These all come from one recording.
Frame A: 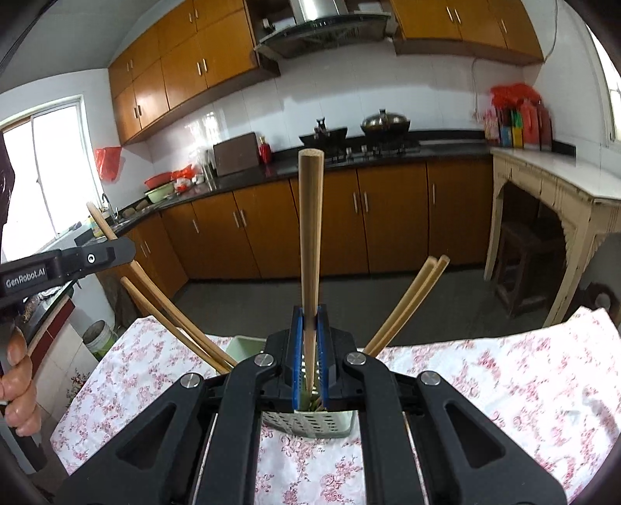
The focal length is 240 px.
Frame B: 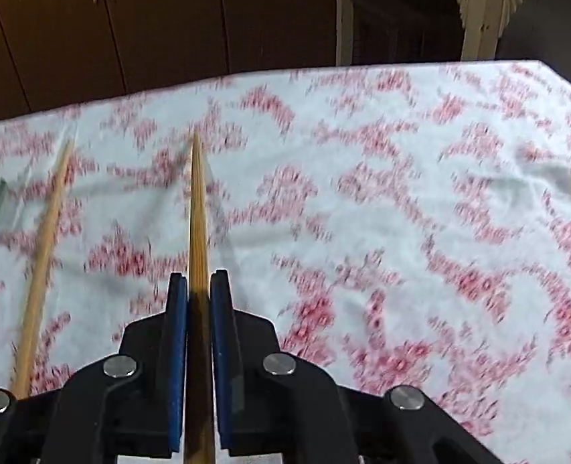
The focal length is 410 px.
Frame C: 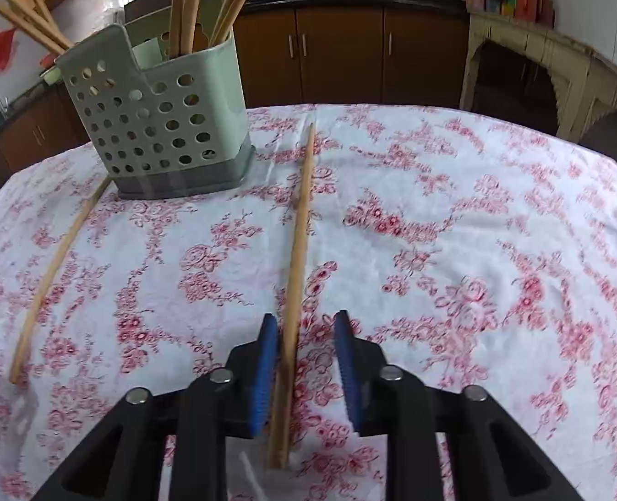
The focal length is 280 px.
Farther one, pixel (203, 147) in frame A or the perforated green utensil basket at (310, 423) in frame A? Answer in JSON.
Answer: {"result": "pixel (203, 147) in frame A"}
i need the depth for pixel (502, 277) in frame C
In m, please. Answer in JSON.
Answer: {"result_m": 0.14}
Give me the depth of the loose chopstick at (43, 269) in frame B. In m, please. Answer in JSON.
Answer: {"result_m": 0.21}
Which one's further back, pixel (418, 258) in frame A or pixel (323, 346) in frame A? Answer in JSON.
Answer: {"result": "pixel (418, 258) in frame A"}
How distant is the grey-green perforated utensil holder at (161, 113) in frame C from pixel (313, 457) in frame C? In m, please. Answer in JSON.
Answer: {"result_m": 0.20}
